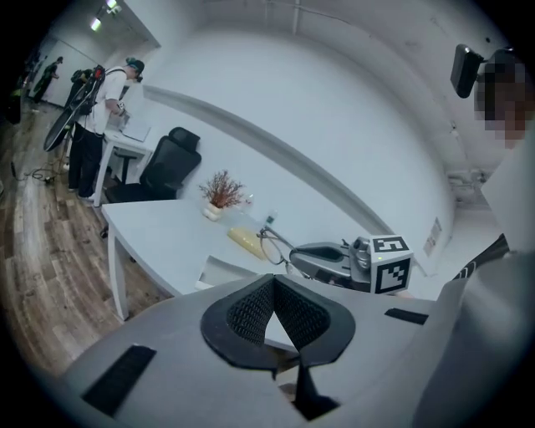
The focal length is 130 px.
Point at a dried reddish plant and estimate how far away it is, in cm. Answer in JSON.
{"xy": [221, 192], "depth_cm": 60.8}
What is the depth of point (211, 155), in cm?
113.2
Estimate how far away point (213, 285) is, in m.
0.285
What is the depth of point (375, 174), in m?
0.987
